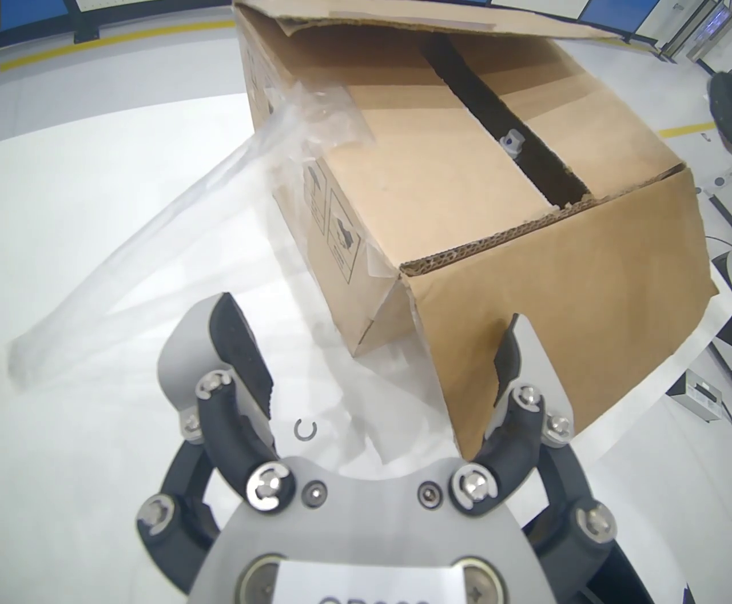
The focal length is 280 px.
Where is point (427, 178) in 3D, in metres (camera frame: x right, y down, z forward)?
(0.027, -0.062, 0.137)

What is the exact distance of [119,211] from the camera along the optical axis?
0.268m

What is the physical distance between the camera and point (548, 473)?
7.5cm

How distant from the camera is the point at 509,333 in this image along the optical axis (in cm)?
10.6

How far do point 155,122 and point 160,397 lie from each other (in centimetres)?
33.5

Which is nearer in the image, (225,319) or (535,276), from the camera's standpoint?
(225,319)

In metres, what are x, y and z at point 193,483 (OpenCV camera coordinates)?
(-0.050, 0.050, 0.072)

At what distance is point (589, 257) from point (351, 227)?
4.84 inches

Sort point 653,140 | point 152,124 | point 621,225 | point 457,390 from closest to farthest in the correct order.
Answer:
1. point 457,390
2. point 621,225
3. point 653,140
4. point 152,124

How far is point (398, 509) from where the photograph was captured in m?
0.057

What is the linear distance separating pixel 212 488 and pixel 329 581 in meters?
0.209

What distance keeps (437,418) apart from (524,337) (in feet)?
0.574

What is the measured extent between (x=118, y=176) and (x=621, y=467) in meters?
1.553

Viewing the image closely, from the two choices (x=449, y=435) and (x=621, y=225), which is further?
(x=449, y=435)

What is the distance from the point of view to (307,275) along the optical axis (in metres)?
0.282

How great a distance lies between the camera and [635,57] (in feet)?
10.171

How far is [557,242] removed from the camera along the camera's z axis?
0.422 feet

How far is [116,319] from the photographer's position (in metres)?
0.230

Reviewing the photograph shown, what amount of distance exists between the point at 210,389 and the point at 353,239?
0.293 ft

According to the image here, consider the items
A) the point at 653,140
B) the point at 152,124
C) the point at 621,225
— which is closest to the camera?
the point at 621,225

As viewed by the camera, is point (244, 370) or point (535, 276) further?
point (535, 276)

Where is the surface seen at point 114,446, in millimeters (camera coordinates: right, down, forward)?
(-199, 111, 196)

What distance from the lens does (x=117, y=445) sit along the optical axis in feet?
0.644
